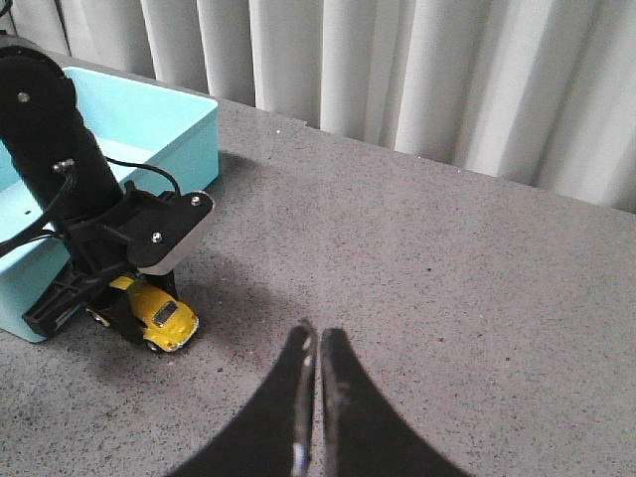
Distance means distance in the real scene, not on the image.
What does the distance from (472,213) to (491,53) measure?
195 millimetres

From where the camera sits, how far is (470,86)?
63.7 centimetres

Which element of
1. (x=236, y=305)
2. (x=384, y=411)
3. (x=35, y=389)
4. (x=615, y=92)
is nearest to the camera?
(x=384, y=411)

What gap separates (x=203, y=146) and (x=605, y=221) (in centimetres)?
49.4

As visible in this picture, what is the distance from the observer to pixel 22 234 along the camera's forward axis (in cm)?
32.2

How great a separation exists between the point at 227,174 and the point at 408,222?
0.25 meters

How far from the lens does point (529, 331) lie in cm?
46.7

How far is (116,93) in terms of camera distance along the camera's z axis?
25.20 inches

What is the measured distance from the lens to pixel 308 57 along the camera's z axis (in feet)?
2.33

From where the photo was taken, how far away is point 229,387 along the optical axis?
0.42m

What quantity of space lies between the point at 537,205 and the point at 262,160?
1.199ft

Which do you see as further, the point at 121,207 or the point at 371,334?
the point at 371,334

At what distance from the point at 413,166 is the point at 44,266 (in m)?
0.46

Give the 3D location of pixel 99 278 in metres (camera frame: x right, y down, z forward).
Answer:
(-0.170, 0.039, 0.374)

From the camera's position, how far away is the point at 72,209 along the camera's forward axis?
0.34 meters

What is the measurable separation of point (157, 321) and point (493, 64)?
483 millimetres

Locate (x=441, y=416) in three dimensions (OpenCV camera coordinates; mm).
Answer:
(98, 155, 402)

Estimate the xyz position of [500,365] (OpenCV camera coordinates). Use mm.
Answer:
(160, 123, 439)

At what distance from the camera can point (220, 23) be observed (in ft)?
2.42

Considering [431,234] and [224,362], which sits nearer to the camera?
[224,362]

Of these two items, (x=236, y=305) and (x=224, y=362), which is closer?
(x=224, y=362)

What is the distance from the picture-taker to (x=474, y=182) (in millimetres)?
650

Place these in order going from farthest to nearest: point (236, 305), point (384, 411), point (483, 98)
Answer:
point (483, 98), point (236, 305), point (384, 411)
